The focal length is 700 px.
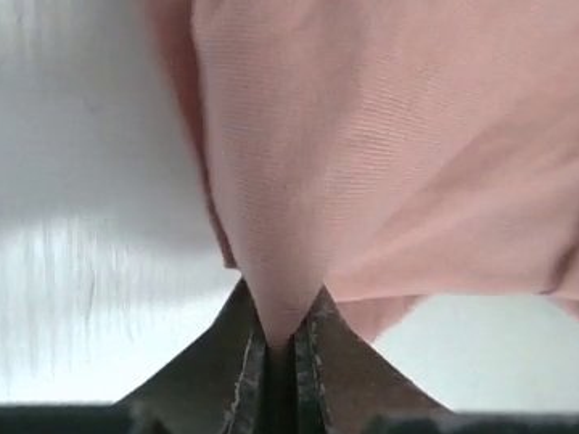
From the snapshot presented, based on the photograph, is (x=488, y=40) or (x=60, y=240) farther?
(x=488, y=40)

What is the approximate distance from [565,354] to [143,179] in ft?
0.692

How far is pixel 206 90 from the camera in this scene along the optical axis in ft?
0.505

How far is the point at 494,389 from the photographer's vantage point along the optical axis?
0.278 m

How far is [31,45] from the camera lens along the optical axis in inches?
5.48

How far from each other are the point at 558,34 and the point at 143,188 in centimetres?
12.5

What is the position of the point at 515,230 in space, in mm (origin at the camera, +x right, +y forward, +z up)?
(72, 222, -5)

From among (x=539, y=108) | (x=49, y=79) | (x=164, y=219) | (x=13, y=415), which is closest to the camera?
(x=13, y=415)

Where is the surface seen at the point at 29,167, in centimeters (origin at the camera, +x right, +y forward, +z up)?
(-5.7, 14.9, 1.1)

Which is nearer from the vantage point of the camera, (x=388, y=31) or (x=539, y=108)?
(x=388, y=31)

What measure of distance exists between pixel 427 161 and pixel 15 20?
0.342ft

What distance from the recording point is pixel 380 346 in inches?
9.04

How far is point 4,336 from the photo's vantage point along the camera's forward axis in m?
0.162

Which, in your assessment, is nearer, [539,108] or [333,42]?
[333,42]

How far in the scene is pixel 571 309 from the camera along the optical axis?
0.860 feet

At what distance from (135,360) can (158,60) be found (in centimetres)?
8.1

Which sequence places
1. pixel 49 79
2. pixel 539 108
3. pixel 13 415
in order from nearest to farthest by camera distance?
pixel 13 415 → pixel 49 79 → pixel 539 108

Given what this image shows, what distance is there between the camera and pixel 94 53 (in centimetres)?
14.6

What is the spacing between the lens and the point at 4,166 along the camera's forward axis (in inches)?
5.76

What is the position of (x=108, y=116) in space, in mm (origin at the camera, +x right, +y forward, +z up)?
(-41, 154, 22)

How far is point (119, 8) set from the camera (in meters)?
0.145

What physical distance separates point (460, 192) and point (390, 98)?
0.047 m

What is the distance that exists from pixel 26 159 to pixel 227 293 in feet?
0.223
